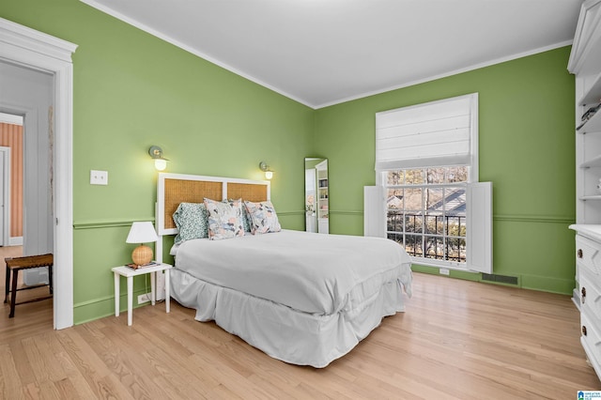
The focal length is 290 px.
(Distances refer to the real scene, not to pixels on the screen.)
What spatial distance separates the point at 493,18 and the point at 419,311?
2840mm

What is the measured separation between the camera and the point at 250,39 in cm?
308

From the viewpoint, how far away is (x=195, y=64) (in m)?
3.32

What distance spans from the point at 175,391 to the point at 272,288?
0.77 meters

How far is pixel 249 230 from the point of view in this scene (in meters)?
3.46

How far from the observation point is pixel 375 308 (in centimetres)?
229

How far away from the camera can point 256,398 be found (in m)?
1.53

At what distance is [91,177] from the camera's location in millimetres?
2492

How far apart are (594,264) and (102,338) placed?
3276 millimetres

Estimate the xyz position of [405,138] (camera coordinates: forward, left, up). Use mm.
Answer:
(4195, -1531, 900)

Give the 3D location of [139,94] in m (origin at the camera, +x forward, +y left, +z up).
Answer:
(2.82, 1.58, 1.04)

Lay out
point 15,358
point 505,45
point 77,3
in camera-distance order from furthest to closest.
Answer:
1. point 505,45
2. point 77,3
3. point 15,358

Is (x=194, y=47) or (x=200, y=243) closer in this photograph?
(x=200, y=243)

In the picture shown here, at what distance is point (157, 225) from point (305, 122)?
10.2 feet

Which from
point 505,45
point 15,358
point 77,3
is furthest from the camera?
point 505,45

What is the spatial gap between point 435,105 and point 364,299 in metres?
3.06

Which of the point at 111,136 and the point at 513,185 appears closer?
the point at 111,136

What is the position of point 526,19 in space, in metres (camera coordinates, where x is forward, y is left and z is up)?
(2.70, -2.13, 1.70)

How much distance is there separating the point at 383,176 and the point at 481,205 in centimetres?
138

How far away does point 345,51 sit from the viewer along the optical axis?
3.30 metres

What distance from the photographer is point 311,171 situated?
4.99 meters

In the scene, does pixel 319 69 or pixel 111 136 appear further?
pixel 319 69

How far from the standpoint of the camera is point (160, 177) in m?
2.91
